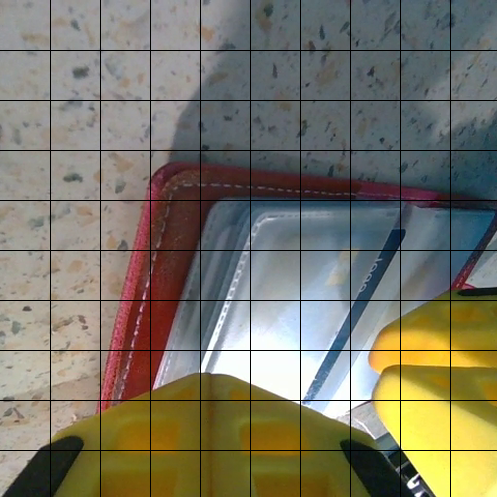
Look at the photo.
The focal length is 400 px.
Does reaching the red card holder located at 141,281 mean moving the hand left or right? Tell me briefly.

left

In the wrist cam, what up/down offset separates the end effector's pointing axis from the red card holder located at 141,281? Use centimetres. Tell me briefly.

Go 3.2 cm up.

